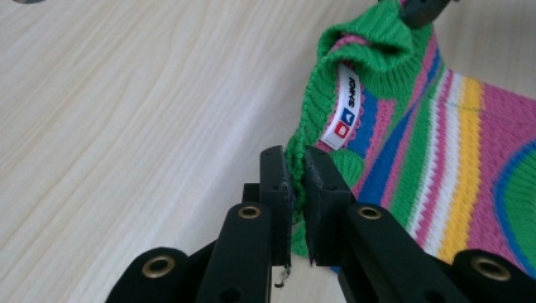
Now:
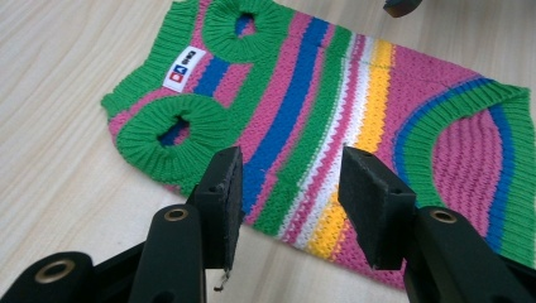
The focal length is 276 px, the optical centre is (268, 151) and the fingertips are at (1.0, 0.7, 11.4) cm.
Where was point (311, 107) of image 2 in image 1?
[405, 155]
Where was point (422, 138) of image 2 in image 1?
[524, 188]
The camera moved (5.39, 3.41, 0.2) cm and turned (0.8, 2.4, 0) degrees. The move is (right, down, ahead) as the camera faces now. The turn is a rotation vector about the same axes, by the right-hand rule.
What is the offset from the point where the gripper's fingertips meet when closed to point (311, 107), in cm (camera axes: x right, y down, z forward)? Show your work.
Match in image 1: (405, 155)
Lens distortion: small
Corrected for the turn = (405, 155) rotated by (-0.8, -2.4, 0) degrees = (391, 159)
Shift in x = 391 − 311 = 80 px
Pixels from centre = 391 − 268 = 123 px
Depth = (focal length × move right − pixels from centre × move ahead) / shift = (276 × 5.39 − 123 × 0.2) / 80 = (1487.64 − 24.6) / 80 = 1463.04 / 80 = 18.3 cm
Right of the camera = (x − centre x) × depth / focal length = (311 − 268) × 18.3 / 276 = 2.9 cm
Down from the camera = (y − centre y) × depth / focal length = (107 − 151) × 18.3 / 276 = -2.9 cm
From the fingertips = (right, down, depth) − fingertips = (2.9, -2.9, 18.3) − (1.0, 0.7, 11.4) = (1.9, -3.6, 6.9) cm
Would the fingertips close on that exact spot? no
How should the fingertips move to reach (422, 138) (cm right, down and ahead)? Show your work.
Match in image 1: (524, 188)
Lens distortion: small
Corrected for the turn = (524, 188) rotated by (-0.8, -2.4, 0) degrees = (504, 191)
Shift in x = 504 − 422 = 82 px
Pixels from centre = 504 − 268 = 236 px
Depth = (focal length × move right − pixels from centre × move ahead) / shift = (276 × 5.39 − 236 × 0.2) / 82 = (1487.64 − 47.2) / 82 = 1440.44 / 82 = 17.6 cm
Right of the camera ≈ 10.0 cm
Down from the camera ≈ -0.9 cm
From the fingertips = (right, down, depth) − fingertips = (10.0, -0.9, 17.6) − (1.0, 0.7, 11.4) = (9.0, -1.6, 6.2) cm
Would the fingertips close on that exact spot? no
